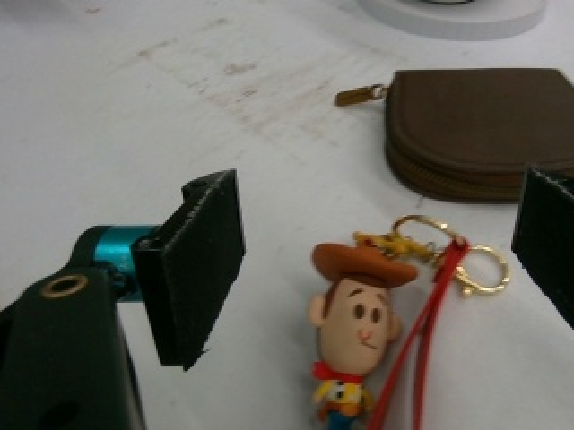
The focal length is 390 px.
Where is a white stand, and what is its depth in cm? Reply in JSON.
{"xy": [481, 20], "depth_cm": 28.9}
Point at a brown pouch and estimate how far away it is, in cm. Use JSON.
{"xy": [481, 122], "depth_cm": 19.0}
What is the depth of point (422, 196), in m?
0.20
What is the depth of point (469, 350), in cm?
14.6
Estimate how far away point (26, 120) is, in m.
0.23
